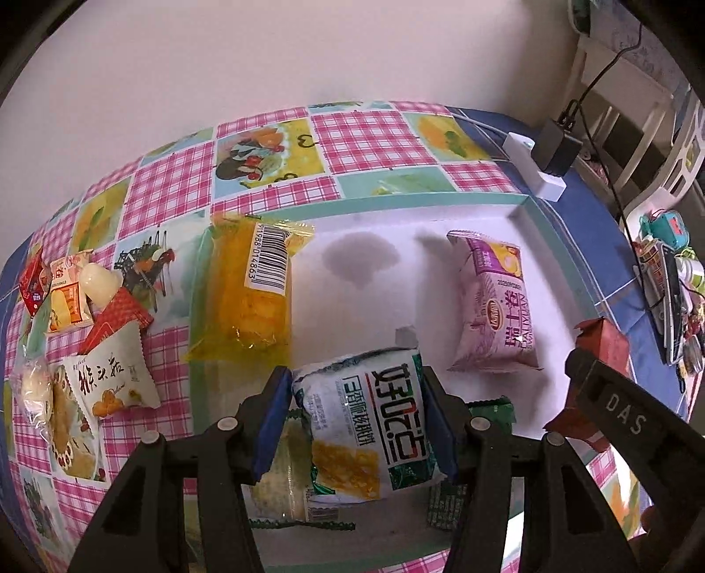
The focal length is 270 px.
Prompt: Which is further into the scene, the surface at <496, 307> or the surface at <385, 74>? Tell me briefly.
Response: The surface at <385, 74> is further.

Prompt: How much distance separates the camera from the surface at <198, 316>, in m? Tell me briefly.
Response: Close to 0.142 meters.

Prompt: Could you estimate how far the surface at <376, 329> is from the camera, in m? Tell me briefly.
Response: Its depth is about 0.171 meters.

